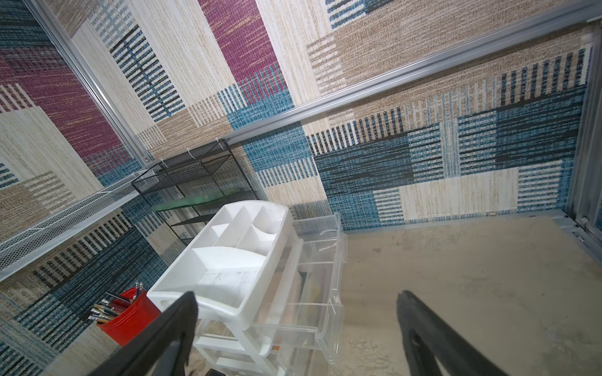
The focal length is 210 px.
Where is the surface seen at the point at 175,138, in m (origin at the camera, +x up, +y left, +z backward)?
(0.155, 0.426, -0.736)

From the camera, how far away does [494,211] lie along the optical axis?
0.55 meters

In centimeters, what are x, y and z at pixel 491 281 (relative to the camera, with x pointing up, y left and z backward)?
(-17.6, -38.3, -41.6)

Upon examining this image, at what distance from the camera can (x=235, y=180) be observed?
759mm

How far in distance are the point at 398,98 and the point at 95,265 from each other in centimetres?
97.4

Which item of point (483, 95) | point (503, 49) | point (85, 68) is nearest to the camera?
point (503, 49)

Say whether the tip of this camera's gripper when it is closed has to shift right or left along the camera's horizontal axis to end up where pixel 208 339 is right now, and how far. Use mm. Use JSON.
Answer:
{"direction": "left", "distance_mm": 157}

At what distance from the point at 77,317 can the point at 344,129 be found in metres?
0.90

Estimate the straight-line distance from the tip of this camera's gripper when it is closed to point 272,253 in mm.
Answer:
291

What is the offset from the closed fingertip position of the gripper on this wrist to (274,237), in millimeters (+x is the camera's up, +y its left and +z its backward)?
(-46, 47, -332)

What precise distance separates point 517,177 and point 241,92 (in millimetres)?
718

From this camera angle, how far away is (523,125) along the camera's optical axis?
451 mm

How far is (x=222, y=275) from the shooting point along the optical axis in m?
0.41

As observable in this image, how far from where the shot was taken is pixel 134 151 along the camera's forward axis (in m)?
0.80

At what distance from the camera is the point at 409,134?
52.8 cm

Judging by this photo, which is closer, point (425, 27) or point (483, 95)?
point (425, 27)

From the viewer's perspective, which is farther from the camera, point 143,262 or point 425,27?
point 143,262

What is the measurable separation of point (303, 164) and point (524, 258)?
534mm

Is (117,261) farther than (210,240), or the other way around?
(117,261)

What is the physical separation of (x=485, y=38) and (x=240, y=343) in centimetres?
64.7

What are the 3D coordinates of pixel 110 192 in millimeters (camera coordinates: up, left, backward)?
(-17, 559, -632)

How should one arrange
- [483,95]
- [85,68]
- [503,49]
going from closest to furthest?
[503,49]
[483,95]
[85,68]

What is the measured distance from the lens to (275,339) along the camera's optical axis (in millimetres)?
315

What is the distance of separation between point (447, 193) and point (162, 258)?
1.01 metres

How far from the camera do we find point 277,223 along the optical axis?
1.540 feet

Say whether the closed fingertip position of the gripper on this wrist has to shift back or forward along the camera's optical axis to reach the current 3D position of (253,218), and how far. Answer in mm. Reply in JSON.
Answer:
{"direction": "forward", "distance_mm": 396}

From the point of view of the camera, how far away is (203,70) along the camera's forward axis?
0.58 m
